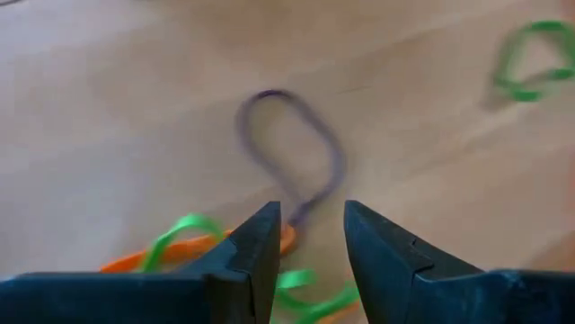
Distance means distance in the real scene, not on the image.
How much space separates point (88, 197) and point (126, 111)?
4.0cm

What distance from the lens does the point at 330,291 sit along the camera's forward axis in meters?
0.136

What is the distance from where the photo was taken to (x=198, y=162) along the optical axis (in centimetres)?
13.1

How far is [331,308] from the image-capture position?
13.5cm

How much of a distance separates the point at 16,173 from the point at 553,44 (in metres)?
0.291

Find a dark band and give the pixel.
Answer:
(292, 154)

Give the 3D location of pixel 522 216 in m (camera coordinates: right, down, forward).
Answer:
(0.130, 0.029, 0.160)

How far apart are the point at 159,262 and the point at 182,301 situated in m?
0.098

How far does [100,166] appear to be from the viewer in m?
0.123

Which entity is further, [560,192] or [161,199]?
[560,192]

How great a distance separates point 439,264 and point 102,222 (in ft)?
0.411

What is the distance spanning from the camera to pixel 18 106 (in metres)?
0.120

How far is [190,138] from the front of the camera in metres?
0.131

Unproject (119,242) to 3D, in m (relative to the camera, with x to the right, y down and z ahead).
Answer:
(-0.071, 0.033, 0.121)

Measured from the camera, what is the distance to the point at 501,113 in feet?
0.543

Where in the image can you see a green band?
[184,225]

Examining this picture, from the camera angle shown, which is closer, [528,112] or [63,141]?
[63,141]

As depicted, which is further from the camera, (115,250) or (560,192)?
(560,192)

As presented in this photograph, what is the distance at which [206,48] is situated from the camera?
137 millimetres
